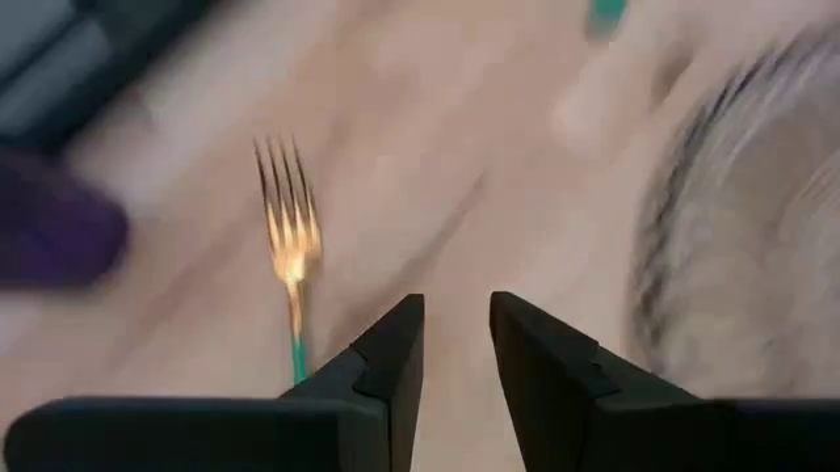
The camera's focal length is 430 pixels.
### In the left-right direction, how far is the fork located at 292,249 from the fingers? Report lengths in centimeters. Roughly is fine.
Looks like 8 centimeters to the left.

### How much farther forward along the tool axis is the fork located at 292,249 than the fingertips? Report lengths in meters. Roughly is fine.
0.11 meters in the pointing direction.

